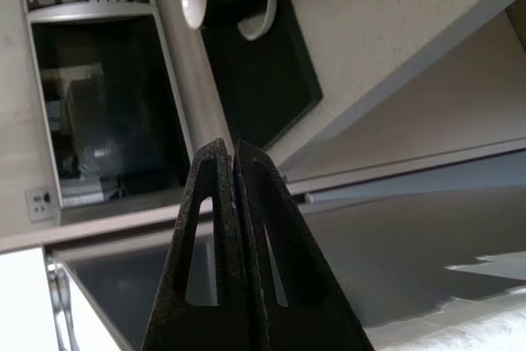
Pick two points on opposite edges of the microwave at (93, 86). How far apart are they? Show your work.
Physical size ≈ 26.7 cm
Opposite edges: (41, 96), (173, 73)
Size in the image = √((173 − 41)² + (96 − 73)²) = 134 px
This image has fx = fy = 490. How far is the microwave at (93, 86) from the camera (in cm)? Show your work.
Distance = focal length × physical size ÷ size in the image = 490 × 26.7 ÷ 134 = 97.6 cm
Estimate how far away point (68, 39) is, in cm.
97.6
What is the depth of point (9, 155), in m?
1.349
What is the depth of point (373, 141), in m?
0.956
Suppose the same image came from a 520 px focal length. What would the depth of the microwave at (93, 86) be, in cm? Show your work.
Distance = focal length × physical size ÷ size in the image = 520 × 26.7 ÷ 134 = 103.6 cm
